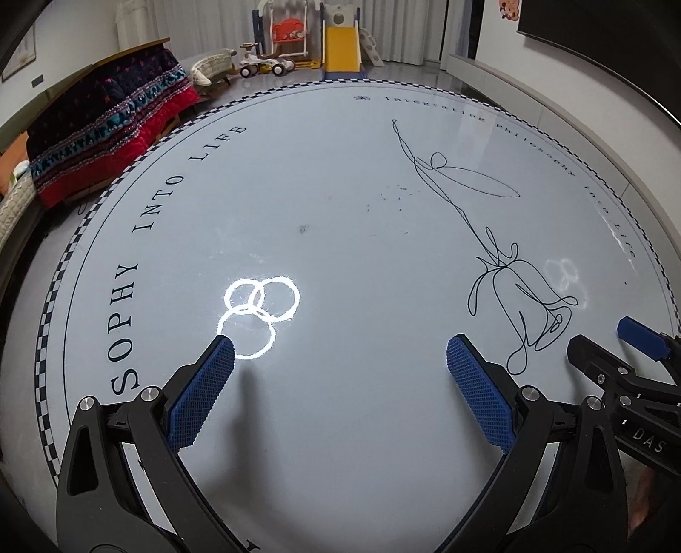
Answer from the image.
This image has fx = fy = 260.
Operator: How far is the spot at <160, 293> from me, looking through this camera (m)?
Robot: 0.140
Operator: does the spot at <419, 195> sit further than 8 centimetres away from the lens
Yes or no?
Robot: Yes.
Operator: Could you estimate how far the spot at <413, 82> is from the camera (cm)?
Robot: 192.3
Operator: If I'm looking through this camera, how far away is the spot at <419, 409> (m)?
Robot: 0.108
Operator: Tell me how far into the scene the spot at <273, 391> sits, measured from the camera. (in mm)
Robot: 113
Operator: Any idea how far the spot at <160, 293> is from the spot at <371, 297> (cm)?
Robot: 13.4
